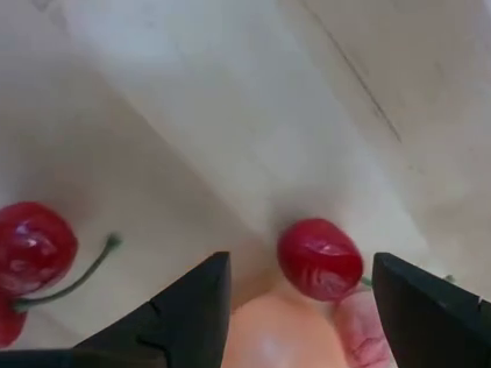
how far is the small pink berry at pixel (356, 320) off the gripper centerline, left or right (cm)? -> right 1.8
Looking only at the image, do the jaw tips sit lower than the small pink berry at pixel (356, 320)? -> no
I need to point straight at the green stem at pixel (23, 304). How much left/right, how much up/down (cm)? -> left 8.5 and down 1.1
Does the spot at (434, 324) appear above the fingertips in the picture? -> no
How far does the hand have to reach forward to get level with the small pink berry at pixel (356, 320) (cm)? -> 1.4
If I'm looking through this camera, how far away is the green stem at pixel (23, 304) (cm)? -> 11.1
